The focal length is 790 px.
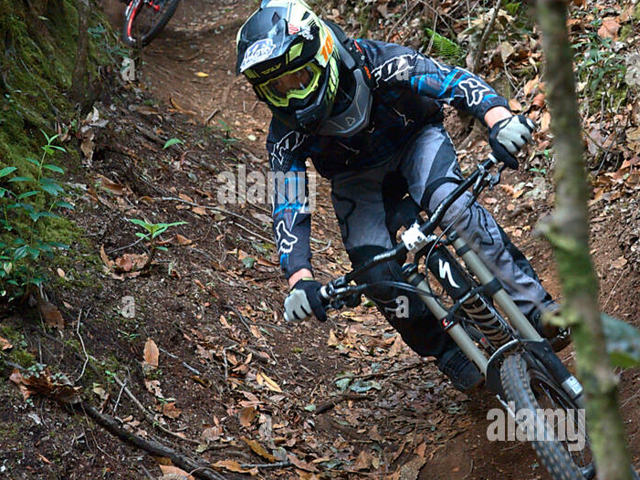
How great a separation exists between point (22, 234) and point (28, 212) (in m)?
0.19

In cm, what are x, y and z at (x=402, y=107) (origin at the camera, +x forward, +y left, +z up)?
(466, -48, 78)

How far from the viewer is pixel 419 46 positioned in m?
9.14

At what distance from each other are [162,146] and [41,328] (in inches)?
144

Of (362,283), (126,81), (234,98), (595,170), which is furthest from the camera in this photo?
(234,98)

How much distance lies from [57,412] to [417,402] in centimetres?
251

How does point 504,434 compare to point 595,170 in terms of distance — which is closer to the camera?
point 504,434

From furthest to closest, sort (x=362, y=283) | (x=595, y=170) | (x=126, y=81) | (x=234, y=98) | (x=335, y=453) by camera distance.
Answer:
(x=234, y=98) > (x=126, y=81) > (x=595, y=170) > (x=335, y=453) > (x=362, y=283)

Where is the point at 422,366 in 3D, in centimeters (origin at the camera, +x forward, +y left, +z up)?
(582, -74, -92)

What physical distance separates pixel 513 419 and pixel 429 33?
6401 millimetres

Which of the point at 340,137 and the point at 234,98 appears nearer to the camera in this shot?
the point at 340,137

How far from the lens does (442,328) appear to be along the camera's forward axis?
4.77m

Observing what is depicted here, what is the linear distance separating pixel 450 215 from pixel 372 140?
2.92 feet

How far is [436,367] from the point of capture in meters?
5.75

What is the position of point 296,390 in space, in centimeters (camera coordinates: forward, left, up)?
(541, 17, -102)

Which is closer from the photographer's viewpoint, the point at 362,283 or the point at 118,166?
the point at 362,283

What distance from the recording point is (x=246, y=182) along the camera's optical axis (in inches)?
327

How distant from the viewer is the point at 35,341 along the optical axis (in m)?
4.08

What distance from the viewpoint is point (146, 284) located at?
17.6 ft

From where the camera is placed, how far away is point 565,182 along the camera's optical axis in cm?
112

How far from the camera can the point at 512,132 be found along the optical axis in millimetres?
3720

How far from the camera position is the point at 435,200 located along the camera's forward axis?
4324mm

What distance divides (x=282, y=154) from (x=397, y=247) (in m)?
1.07
